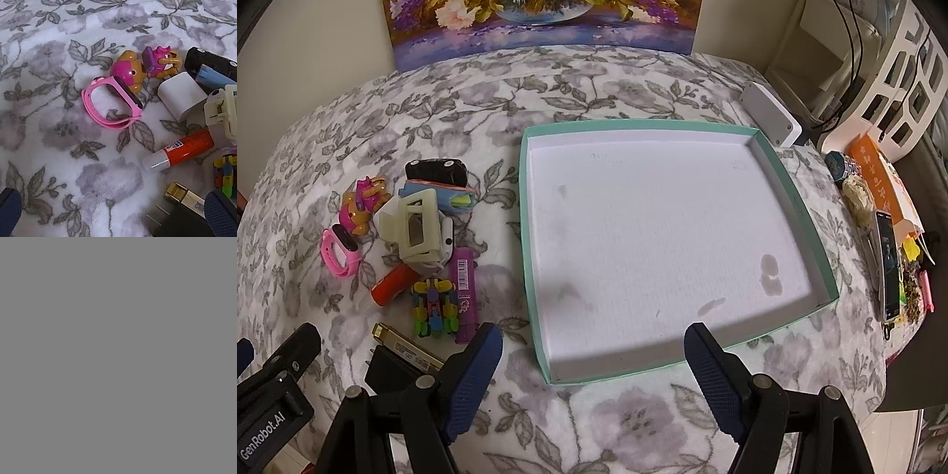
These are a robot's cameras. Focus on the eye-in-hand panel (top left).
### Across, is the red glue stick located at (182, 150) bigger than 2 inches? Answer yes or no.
no

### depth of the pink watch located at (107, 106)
10.0 inches

